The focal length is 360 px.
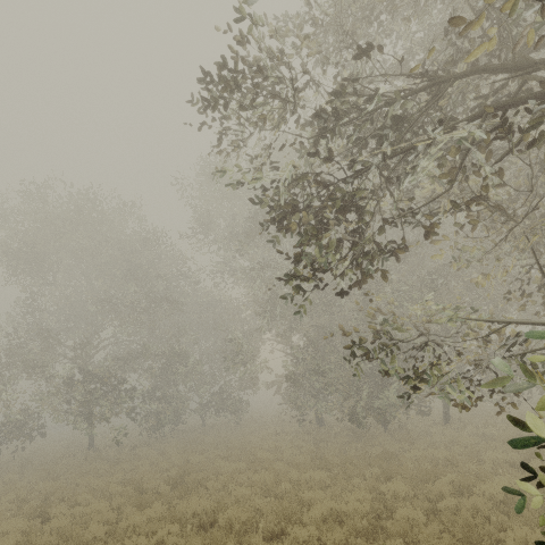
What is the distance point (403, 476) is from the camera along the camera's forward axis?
1094 centimetres

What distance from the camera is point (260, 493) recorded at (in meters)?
10.4

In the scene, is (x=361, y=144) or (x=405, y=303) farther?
(x=405, y=303)

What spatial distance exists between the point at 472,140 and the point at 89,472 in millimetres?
19136

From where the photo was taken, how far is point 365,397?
1523 cm

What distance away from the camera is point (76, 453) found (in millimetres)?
20113

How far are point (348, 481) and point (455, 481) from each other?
307 centimetres

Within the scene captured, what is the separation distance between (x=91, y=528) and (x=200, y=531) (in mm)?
2837

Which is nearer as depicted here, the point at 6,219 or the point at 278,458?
the point at 278,458

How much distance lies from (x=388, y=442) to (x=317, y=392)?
4.31 metres

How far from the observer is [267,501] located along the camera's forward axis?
968cm

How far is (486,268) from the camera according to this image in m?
15.9

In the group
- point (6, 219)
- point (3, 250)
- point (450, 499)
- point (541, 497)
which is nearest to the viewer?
point (541, 497)

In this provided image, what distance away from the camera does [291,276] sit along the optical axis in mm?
5309

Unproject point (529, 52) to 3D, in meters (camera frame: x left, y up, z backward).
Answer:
(-4.01, 3.43, -6.24)

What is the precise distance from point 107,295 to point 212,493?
12762 millimetres

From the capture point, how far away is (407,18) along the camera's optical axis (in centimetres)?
666

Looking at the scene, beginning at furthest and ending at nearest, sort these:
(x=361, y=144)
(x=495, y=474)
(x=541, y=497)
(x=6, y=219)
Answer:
(x=6, y=219), (x=495, y=474), (x=361, y=144), (x=541, y=497)

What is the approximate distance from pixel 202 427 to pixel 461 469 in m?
19.5

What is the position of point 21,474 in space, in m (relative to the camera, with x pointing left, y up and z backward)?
(12.77, -10.23, -16.97)

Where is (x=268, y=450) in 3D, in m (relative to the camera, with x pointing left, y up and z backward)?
(0.24, -8.46, -16.75)

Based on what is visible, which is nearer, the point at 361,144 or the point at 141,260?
the point at 361,144

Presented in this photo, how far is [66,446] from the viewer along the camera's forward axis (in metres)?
23.6
